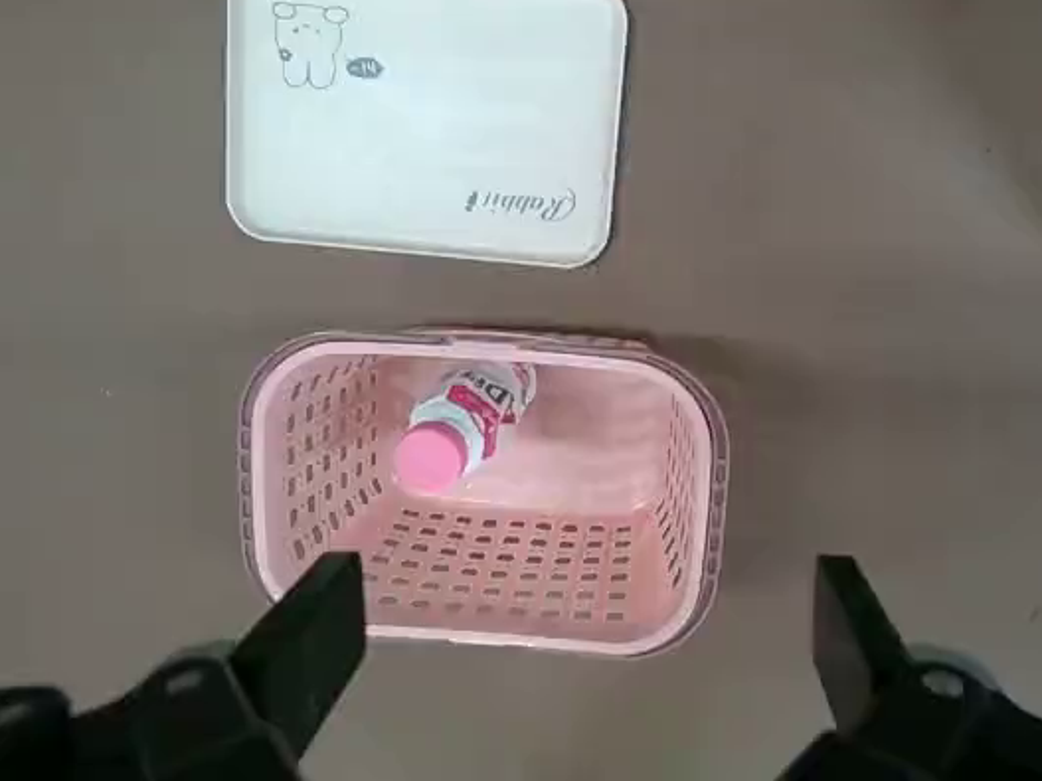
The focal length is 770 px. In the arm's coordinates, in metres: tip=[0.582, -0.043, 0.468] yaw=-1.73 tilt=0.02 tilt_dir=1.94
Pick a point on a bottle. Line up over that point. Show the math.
Bottle: at (457, 426)
Going straight down, the gripper lands at: (642, 301)
Error right in the image ≈ -0.105 m
Error up in the image ≈ -0.052 m
Image right, in the arm's axes = (cos(yaw), sin(yaw)) = (cos(-1.73), sin(-1.73)) = (-0.159, -0.987)
Image up, in the arm's axes = (-sin(yaw), cos(yaw)) = (0.987, -0.159)
Move = error right × image right + error up × image up = -0.105 × (-0.159, -0.987) + (-0.052) × (0.987, -0.159) = (-0.035, 0.112) m
New position = tip + move = (0.582, -0.043) + (-0.035, 0.112) = (0.547, 0.069) m
Distance to move = √((-0.035)² + 0.112²) = 0.117 m
Lined up to begin with (within 0.02 m)? 0.117 ≥ 0.02, so no
